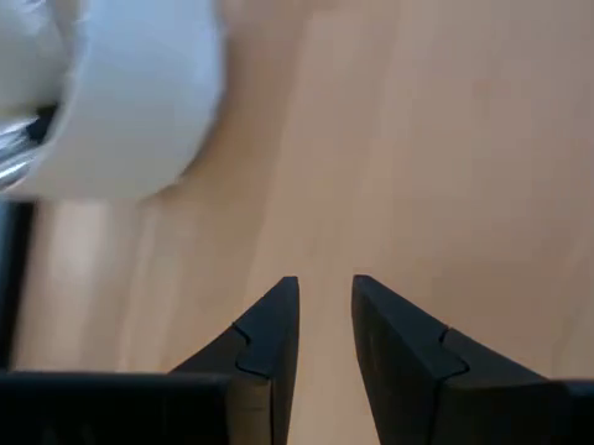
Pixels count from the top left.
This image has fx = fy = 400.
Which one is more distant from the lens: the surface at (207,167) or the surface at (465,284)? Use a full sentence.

For the surface at (207,167) versus the surface at (465,284), the deeper object is the surface at (207,167).

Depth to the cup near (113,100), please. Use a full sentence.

The distance from the camera to the cup near (113,100) is 162 mm.

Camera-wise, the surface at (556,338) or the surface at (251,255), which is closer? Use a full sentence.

Comparing how far the surface at (556,338) and the surface at (251,255) are from the camera, the nearer is the surface at (556,338).

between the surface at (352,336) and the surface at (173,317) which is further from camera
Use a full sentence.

In terms of distance to the camera, between the surface at (352,336) and the surface at (173,317) the larger belongs to the surface at (173,317).

